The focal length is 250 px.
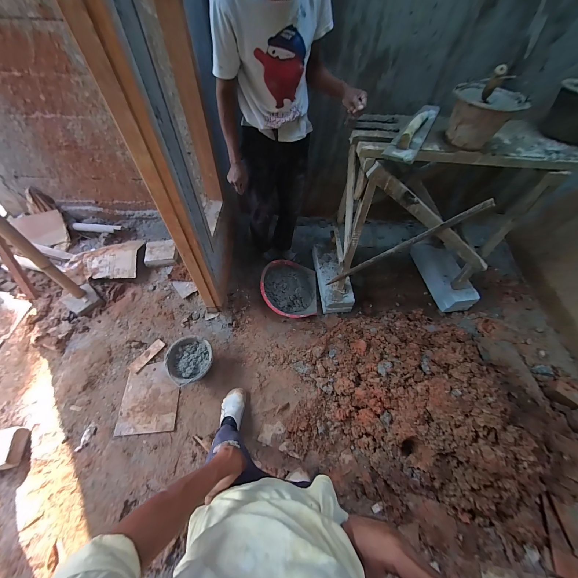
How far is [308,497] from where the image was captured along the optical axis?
19.79 inches

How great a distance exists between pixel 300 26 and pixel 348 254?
93.2 centimetres

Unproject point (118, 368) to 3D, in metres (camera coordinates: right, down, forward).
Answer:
(-0.965, 0.450, 1.394)

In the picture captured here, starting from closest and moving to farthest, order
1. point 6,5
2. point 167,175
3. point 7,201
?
point 167,175, point 6,5, point 7,201

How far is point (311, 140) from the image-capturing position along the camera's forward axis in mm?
1532

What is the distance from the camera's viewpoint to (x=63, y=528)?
1025mm

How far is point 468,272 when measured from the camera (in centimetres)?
148.2

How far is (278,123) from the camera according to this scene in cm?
108.4

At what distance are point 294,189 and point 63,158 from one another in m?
1.500

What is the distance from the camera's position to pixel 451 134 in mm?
960

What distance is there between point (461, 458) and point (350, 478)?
0.486m

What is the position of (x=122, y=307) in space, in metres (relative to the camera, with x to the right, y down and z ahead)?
(-1.070, 0.119, 1.580)

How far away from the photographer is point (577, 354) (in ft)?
4.632

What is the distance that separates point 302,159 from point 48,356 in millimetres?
1775

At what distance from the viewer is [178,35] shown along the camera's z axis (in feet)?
3.019

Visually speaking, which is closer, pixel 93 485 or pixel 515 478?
pixel 515 478

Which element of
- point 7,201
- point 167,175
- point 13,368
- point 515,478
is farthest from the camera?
point 7,201

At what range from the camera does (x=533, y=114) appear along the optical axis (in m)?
1.414

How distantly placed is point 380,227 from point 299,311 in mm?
1055

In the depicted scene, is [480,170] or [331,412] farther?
[480,170]

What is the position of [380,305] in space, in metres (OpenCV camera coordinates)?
(0.621, 0.111, 1.672)

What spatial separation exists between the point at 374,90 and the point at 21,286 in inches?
96.83

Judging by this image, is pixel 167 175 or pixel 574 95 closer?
pixel 167 175
